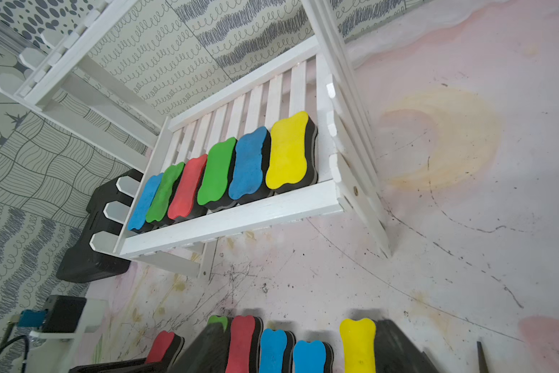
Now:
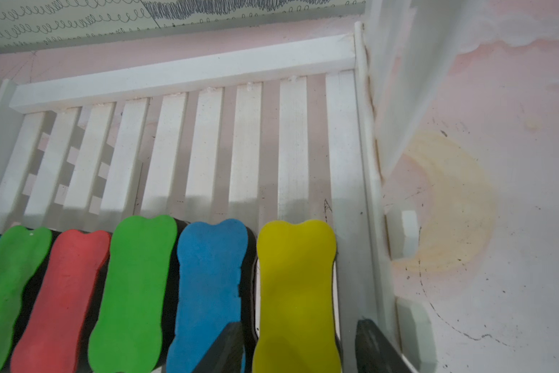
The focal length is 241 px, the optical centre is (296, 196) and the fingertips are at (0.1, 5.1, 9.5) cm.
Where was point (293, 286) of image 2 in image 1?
[285, 141]
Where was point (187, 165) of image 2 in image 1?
[244, 123]
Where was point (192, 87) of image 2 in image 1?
[247, 89]
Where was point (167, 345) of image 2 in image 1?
[229, 183]
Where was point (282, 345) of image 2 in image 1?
[279, 164]
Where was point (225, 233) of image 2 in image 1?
[256, 133]
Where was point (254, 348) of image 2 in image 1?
[267, 170]
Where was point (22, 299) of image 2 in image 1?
[172, 189]
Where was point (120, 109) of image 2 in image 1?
[215, 113]
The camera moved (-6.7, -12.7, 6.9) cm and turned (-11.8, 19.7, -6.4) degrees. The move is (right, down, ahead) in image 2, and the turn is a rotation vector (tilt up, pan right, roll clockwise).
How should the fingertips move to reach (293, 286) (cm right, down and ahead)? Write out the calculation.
Match in image 1: (285, 141)
Lens distortion: small
Without the rotation = (285, 141) rotated by (11.8, -19.7, 6.4) degrees = (203, 72)
Parallax in y = 72 - 286 = -214 px
Pixels from centre = 72 - 196 = -124 px
Depth = (focal length * move down - pixels from centre * move ahead) / parallax = (241 * (-12.7) - (-124) * 6.9) / (-214) = (-3060.7 - (-855.6)) / (-214) = -2205.1 / (-214) = 10.3 cm
Right of the camera: about -0.1 cm
Down from the camera: about 3.6 cm
From the fingertips = (right, down, depth) - fingertips = (-0.1, 3.6, 10.3) - (0.1, 5.1, 9.5) = (-0.2, -1.5, 0.8) cm
Between the fingers? maybe
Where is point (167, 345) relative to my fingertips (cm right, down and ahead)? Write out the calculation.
Match in image 1: (229, 183)
Lens distortion: small
Without the rotation = (229, 183) rotated by (11.8, -19.7, 6.4) degrees = (126, 110)
Parallax in y = 110 - 345 = -235 px
Pixels from centre = 110 - 196 = -86 px
Depth = (focal length * move down - pixels from centre * move ahead) / parallax = (241 * (-12.7) - (-86) * 6.9) / (-235) = (-3060.7 - (-593.4)) / (-235) = -2467.3 / (-235) = 10.5 cm
Right of the camera: about -5.6 cm
Down from the camera: about 6.1 cm
From the fingertips = (right, down, depth) - fingertips = (-5.6, 6.1, 10.5) - (0.1, 5.1, 9.5) = (-5.7, 1.0, 1.0) cm
Between the fingers? no
